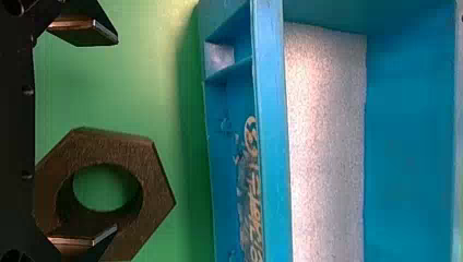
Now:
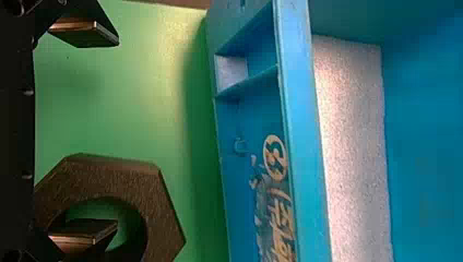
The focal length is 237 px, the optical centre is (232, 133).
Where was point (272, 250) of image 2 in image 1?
[249, 216]
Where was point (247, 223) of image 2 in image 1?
[229, 193]
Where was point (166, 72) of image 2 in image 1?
[160, 56]
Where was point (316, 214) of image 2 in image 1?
[279, 183]
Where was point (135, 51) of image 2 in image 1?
[132, 36]
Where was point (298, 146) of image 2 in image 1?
[266, 127]
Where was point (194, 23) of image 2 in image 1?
[188, 8]
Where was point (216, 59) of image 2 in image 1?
[206, 46]
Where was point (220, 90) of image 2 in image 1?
[208, 74]
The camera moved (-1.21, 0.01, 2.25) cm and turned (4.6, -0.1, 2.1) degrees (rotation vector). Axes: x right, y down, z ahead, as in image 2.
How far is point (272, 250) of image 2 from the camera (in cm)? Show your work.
Match in image 1: (249, 216)
Lens distortion: small
With the camera's turn undone = (249, 216) rotated by (-4.6, 0.1, -2.1) degrees = (253, 237)
Parallax in x = 253 - 272 = -19 px
Pixels from centre = 253 - 232 = 21 px
Depth = (focal length * move right - pixels from centre * move ahead) / parallax = (237 * (-1.21) - 21 * 2.25) / (-19) = (-286.77 - 47.25) / (-19) = -334.02 / (-19) = 17.6 cm
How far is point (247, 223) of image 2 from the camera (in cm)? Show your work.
Match in image 1: (229, 193)
Lens distortion: small
With the camera's turn undone = (229, 193) rotated by (-4.6, 0.1, -2.1) degrees = (232, 214)
Parallax in x = 232 - 247 = -15 px
Pixels from centre = 232 - 232 = 0 px
Depth = (focal length * move right - pixels from centre * move ahead) / parallax = (237 * (-1.21) - 0 * 2.25) / (-15) = (-286.77 - 0) / (-15) = -286.77 / (-15) = 19.1 cm
